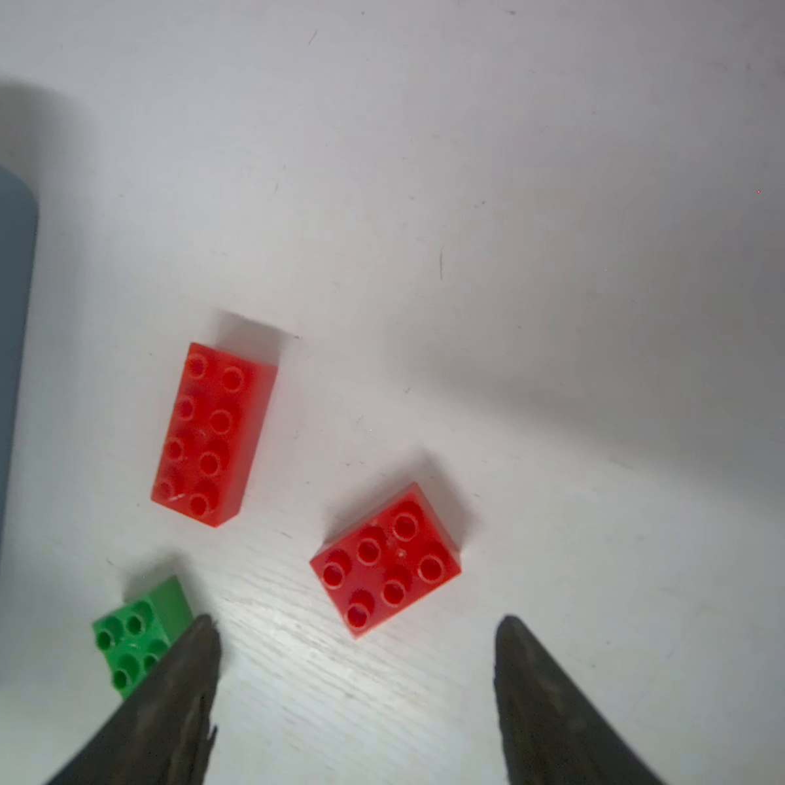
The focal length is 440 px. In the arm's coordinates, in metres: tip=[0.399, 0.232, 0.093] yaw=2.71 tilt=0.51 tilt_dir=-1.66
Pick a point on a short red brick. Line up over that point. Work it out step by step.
Short red brick: pixel (386, 560)
Spot straight below the gripper: (384, 544)
Offset right in the image: about 0.000 m
Offset up in the image: about -0.005 m
Image right, in the arm's axes = (cos(yaw), sin(yaw)) = (cos(2.71), sin(2.71)) = (-0.908, 0.418)
Image up, in the arm's axes = (-sin(yaw), cos(yaw)) = (-0.418, -0.908)
Move = offset right * image right + offset up * image up = 0.000 * (-0.908, 0.418) + (-0.005) * (-0.418, -0.908) = (0.002, 0.005) m
New position = tip + move = (0.399, 0.232) + (0.002, 0.005) = (0.401, 0.237) m
Length of the move = sqrt(0.002^2 + 0.005^2) = 0.005 m
Lined up before moving (within 0.02 m)? 0.005 < 0.02, so yes
